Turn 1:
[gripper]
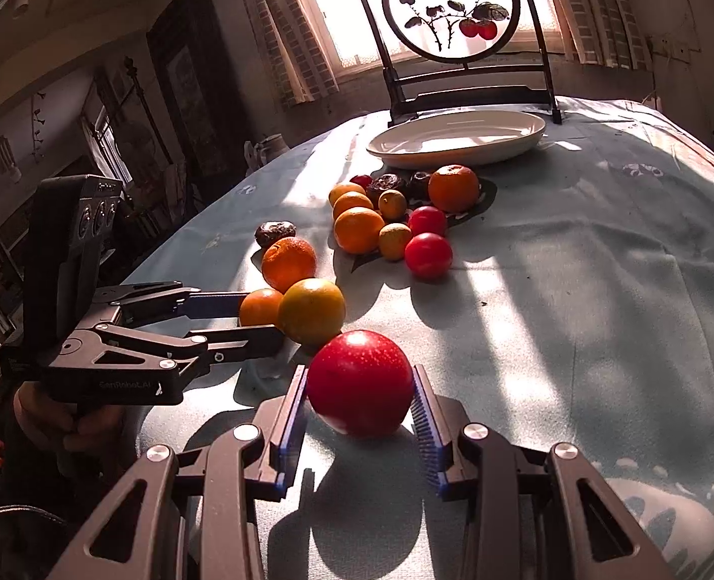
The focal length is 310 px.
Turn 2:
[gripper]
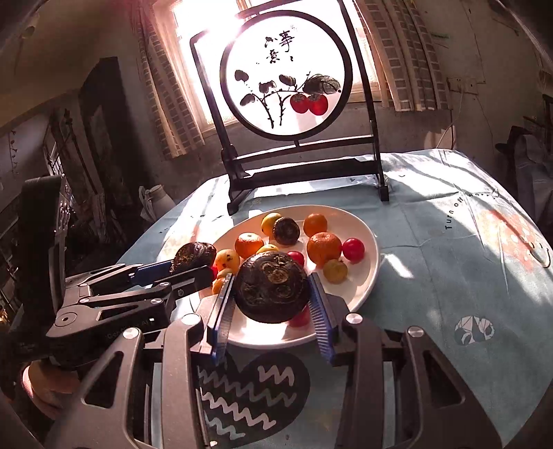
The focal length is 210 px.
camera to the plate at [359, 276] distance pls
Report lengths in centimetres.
23.1

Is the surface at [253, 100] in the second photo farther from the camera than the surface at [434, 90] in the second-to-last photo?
no

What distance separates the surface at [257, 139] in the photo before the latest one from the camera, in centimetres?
160.0

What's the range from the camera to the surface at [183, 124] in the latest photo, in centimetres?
104.0

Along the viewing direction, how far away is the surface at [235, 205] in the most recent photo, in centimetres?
50.5

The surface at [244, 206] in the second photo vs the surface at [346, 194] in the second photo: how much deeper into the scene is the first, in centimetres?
9.8

